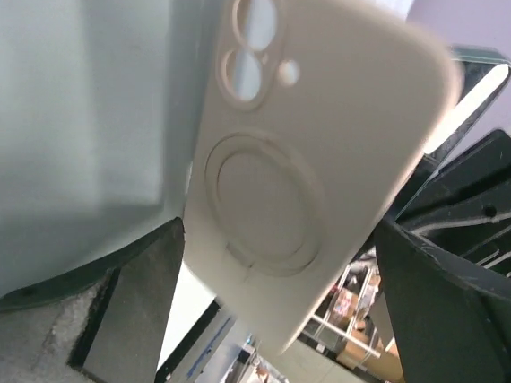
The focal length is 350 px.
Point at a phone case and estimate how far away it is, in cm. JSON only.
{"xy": [306, 146], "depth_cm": 11.2}
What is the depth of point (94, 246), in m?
0.119
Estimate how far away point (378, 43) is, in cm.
8.8
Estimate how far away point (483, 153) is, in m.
0.232
